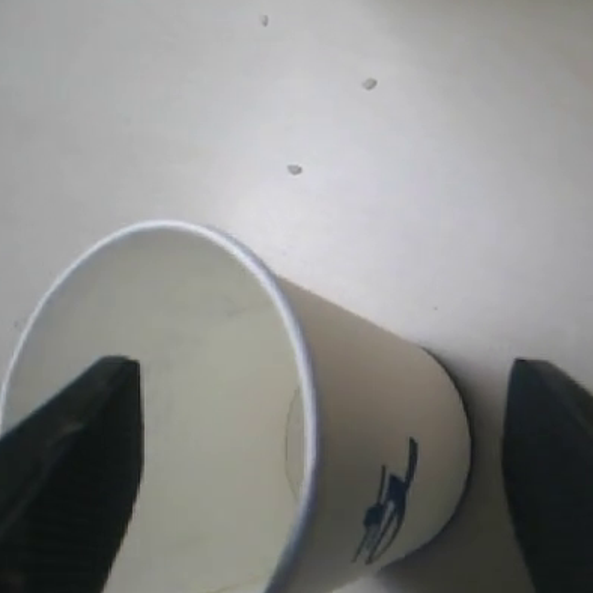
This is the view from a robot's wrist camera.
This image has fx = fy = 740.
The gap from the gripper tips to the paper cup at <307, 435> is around 1.4 centimetres.
